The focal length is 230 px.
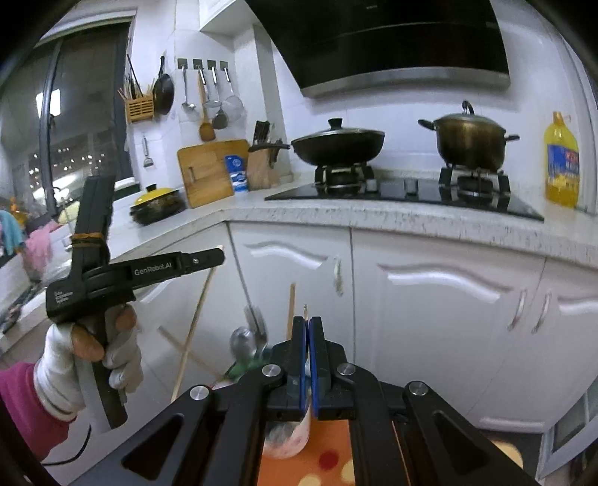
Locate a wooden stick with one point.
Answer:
[291, 311]

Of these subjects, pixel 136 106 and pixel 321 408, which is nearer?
pixel 321 408

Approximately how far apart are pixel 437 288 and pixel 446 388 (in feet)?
1.131

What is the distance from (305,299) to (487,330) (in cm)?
51.3

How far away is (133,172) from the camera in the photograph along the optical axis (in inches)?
34.83

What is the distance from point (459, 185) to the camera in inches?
20.73

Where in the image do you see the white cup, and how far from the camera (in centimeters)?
(290, 441), 21.3 centimeters

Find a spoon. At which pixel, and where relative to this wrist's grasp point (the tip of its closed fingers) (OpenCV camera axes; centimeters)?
[243,343], offset (-7.6, 6.4, 15.1)

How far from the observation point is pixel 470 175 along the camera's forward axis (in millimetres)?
522

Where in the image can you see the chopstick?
(192, 328)

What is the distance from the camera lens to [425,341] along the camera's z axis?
0.492m

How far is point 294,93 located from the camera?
93.7cm

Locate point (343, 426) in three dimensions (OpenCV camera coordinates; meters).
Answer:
(0.066, 0.252, 0.294)

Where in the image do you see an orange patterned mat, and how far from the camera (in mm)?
(324, 463), 239 mm

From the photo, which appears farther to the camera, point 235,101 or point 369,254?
point 235,101

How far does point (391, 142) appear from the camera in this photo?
0.816 meters

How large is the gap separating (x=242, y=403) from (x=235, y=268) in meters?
0.793

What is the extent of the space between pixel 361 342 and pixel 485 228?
46.1cm

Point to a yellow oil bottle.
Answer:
(560, 161)

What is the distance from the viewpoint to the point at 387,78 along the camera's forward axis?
2.012ft

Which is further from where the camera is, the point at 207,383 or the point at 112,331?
the point at 207,383

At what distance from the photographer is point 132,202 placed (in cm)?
87.3

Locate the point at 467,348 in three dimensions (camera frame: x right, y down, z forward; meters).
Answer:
(0.399, 0.199, 0.424)
